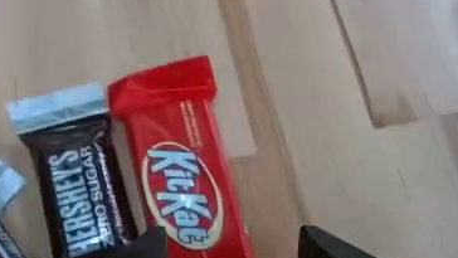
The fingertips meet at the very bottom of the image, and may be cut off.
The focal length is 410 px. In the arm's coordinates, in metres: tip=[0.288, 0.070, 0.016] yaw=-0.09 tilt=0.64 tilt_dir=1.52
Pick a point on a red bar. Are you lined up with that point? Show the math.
Red bar: pixel (180, 200)
Where the gripper would land, going straight down: (241, 254)
Offset right in the picture ≈ -0.019 m
Offset up in the picture ≈ 0.016 m
Picture right, in the arm's axes = (cos(yaw), sin(yaw)) = (cos(-0.09), sin(-0.09)) = (0.996, -0.090)
Picture up, in the arm's axes = (-sin(yaw), cos(yaw)) = (0.090, 0.996)
Move = offset right · picture right + offset up · picture up = -0.019 · (0.996, -0.090) + 0.016 · (0.090, 0.996) = (-0.017, 0.018) m
New position = tip + move = (0.288, 0.070) + (-0.017, 0.018) = (0.271, 0.088) m
Length of the move = √((-0.017)² + 0.018²) = 0.025 m
Lined up (within 0.02 m)? 0.025 ≥ 0.02, so no
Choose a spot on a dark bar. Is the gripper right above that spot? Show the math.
Dark bar: pixel (77, 188)
Where the gripper would land, going straight down: (241, 254)
Offset right in the picture ≈ -0.051 m
Offset up in the picture ≈ 0.021 m
Picture right, in the arm's axes = (cos(yaw), sin(yaw)) = (cos(-0.09), sin(-0.09)) = (0.996, -0.090)
Picture up, in the arm's axes = (-sin(yaw), cos(yaw)) = (0.090, 0.996)
Move = offset right · picture right + offset up · picture up = -0.051 · (0.996, -0.090) + 0.021 · (0.090, 0.996) = (-0.049, 0.026) m
New position = tip + move = (0.288, 0.070) + (-0.049, 0.026) = (0.239, 0.096) m
Length of the move = √((-0.049)² + 0.026²) = 0.055 m
Lined up (within 0.02 m)? 0.055 ≥ 0.02, so no
